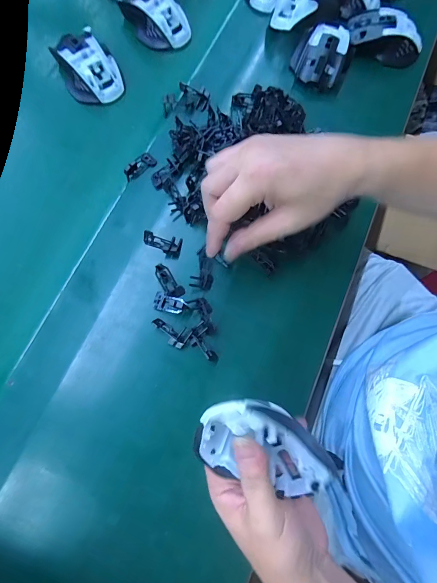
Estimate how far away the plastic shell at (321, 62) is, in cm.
45.7
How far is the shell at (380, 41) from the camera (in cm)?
47.1
